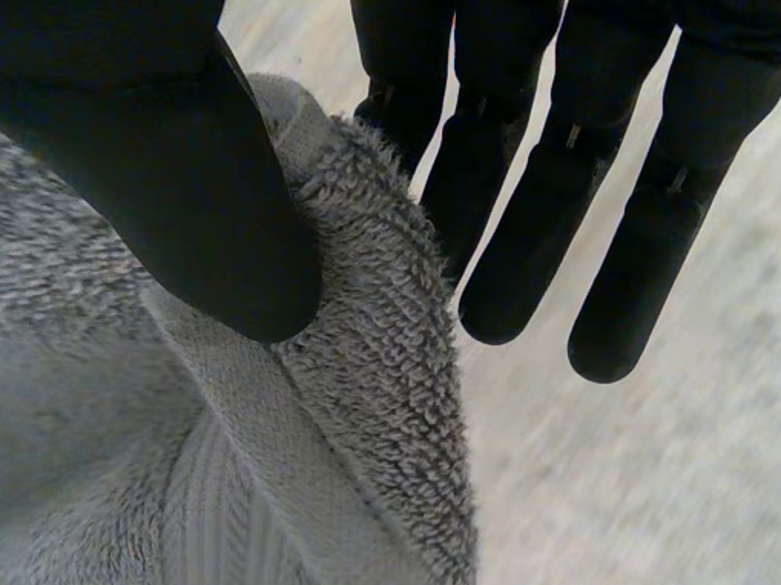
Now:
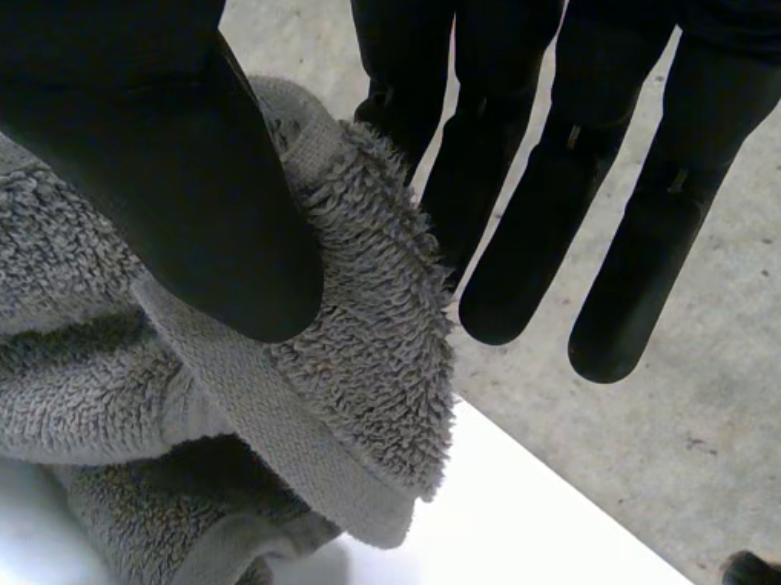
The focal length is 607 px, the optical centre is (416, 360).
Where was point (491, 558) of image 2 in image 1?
out of view
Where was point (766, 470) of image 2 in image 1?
out of view
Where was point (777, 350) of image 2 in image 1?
out of view
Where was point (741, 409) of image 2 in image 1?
out of view
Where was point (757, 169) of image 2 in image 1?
out of view
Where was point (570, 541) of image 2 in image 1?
out of view
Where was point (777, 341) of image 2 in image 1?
out of view
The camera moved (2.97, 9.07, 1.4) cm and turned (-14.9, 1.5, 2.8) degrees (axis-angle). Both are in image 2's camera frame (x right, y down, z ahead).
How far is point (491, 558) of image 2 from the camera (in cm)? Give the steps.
In image 1: out of view, so can't triangulate
Estimated depth ≈ 36.6 cm
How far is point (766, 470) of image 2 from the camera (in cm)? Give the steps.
In image 1: out of view, so can't triangulate
Estimated depth ≈ 54.8 cm
